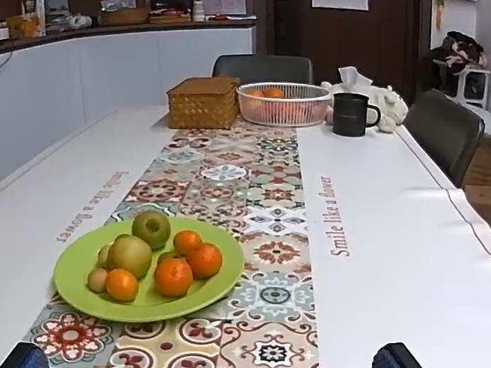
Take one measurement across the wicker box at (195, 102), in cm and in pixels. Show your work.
Actual size: about 17.0 cm
Edges: (169, 102), (236, 102)
Size in the image = 236 - 169 = 67 px
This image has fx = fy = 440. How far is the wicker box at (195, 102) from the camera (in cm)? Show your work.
Distance from the camera = focal length * actual size / size in the image = 440 * 17.0 / 67 = 111.6 cm
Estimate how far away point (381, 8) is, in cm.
219.3
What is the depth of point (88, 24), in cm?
212.9
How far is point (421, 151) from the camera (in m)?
0.907
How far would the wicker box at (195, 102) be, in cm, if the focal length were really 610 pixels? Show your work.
Distance from the camera = focal length * actual size / size in the image = 610 * 17.0 / 67 = 154.8 cm
